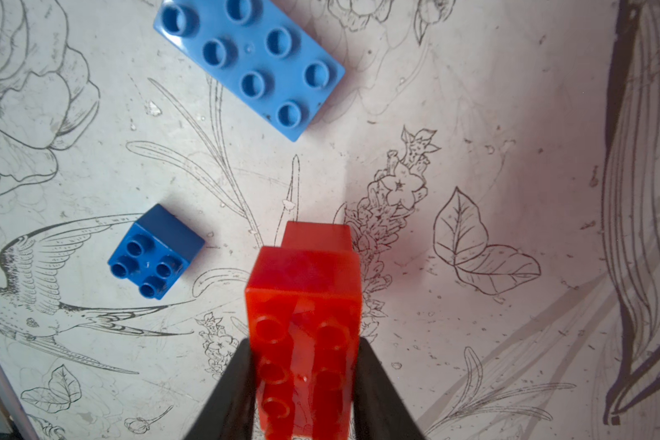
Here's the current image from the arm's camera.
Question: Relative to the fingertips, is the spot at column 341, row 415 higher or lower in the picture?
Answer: lower

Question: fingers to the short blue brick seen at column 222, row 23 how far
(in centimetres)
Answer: 11.0 centimetres

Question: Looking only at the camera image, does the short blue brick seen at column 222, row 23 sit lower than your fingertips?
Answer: no

